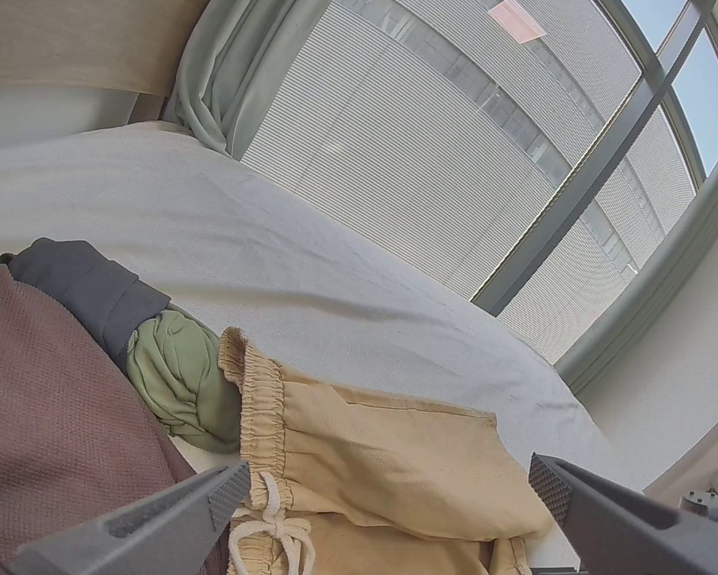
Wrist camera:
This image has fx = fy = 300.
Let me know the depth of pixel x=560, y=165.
121.8 centimetres
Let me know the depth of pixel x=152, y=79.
67.7 centimetres
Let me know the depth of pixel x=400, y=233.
131.1 centimetres
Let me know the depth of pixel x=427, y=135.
112.7 centimetres
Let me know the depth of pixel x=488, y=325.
114.1 centimetres
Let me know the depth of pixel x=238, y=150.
99.7 centimetres
